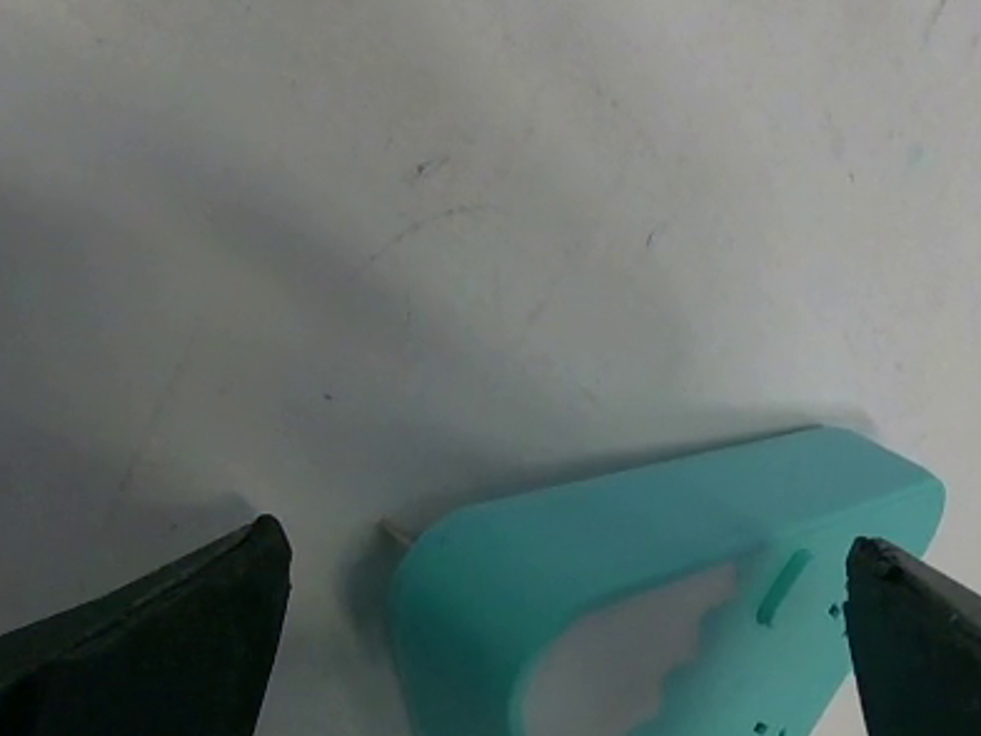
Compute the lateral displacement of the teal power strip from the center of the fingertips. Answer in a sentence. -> The sideways correction needed to align the end effector with the teal power strip is 0.9 cm right.
